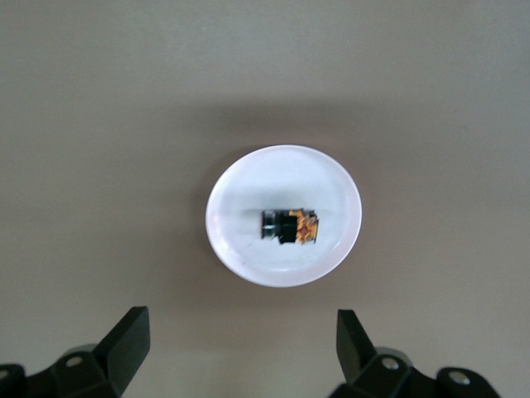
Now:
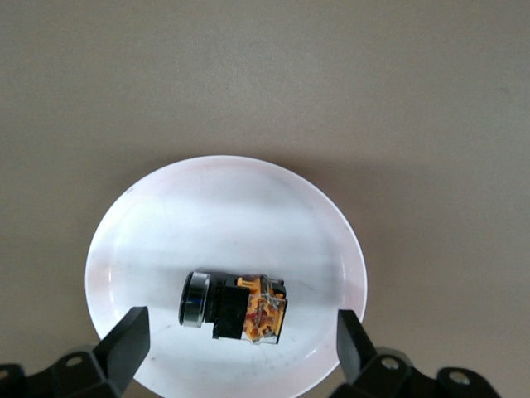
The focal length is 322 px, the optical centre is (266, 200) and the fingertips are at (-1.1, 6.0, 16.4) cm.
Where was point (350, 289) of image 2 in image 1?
[352, 210]
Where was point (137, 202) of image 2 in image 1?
[228, 177]
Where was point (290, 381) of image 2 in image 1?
[322, 265]
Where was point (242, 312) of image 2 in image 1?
[294, 229]
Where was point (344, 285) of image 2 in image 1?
[348, 208]
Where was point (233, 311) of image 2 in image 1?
[290, 229]
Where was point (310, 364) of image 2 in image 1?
[333, 255]
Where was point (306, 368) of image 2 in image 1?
[331, 258]
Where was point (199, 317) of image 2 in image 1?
[272, 234]
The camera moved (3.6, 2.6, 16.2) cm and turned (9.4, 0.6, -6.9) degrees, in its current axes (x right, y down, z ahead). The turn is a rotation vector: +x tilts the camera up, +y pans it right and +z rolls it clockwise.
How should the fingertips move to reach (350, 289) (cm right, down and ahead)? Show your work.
Same point in image 1: (352, 210)
Lens distortion: small, but the shift is too small to rely on once the turn is undone
Depth: about 22.1 cm
Right of the camera = (x - centre x) * depth / focal length = (350 - 266) * 22.1 / 322 = 5.8 cm
Down from the camera = (y - centre y) * depth / focal length = (289 - 200) * 22.1 / 322 = 6.1 cm
Offset = (right, down, depth) - fingertips = (5.8, 6.1, 22.1) - (-1.1, 6.0, 16.4) = (6.9, 0.1, 5.7) cm
Would closing now pinch that exact spot? no
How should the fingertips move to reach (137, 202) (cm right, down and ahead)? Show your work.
Same point in image 1: (228, 177)
Lens distortion: small
Corrected for the turn = (228, 177) rotated by (-9.4, -0.6, 6.9) degrees = (224, 225)
Parallax in x = 224 - 137 = 87 px
Pixels from centre = 224 - 266 = -42 px
Depth = (focal length * move right - pixels from centre * move ahead) / parallax = (322 * 3.6 - (-42) * 16.2) / 87 = (1159.2 - (-680.4)) / 87 = 1839.6 / 87 = 21.1 cm
Right of the camera: about -8.6 cm
Down from the camera: about 0.2 cm
Offset = (right, down, depth) - fingertips = (-8.6, 0.2, 21.1) - (-1.1, 6.0, 16.4) = (-7.5, -5.8, 4.7) cm
Would closing now pinch that exact spot? no
